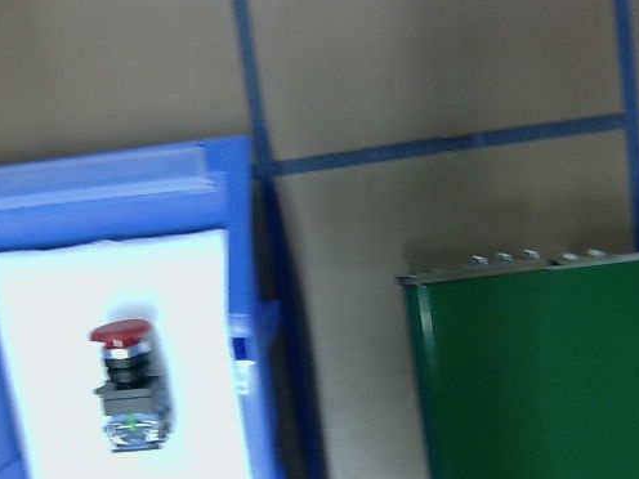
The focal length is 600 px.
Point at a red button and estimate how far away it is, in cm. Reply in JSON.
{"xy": [124, 334], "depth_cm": 35.9}
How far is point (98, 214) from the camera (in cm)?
35.8
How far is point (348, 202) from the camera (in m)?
0.402
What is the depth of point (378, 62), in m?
0.389
